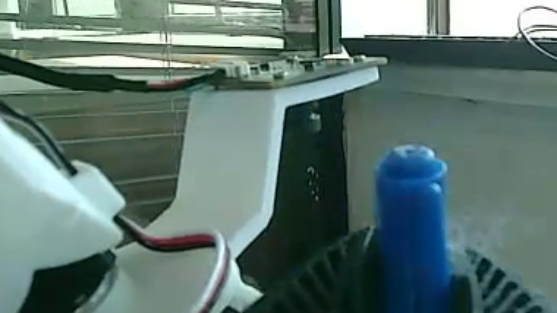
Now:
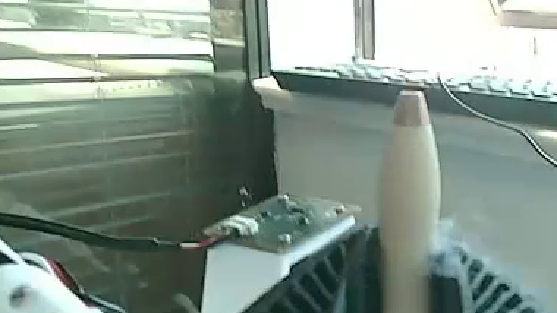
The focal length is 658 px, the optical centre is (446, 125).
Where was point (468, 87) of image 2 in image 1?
[552, 39]
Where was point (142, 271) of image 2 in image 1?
hidden
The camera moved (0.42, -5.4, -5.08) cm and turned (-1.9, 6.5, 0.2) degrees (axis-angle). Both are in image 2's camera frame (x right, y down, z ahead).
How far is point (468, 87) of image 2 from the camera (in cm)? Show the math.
Same point in image 1: (552, 39)
Lens distortion: small
Corrected for the turn = (552, 39) rotated by (1.9, -6.5, -0.2) degrees = (476, 18)
Disparity in y = 18 - 87 = -69 px
Pixels from centre = 18 - 125 = -107 px
Depth = (focal length * move down - pixels from centre * move ahead) / disparity = (658 * (-5.4) - (-107) * (-5.08)) / (-69) = (-3553.2 - 543.56) / (-69) = -4096.76 / (-69) = 59.4 cm
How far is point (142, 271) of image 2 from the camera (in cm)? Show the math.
Same point in image 1: hidden, so can't triangulate
Estimated depth ≈ 76.0 cm
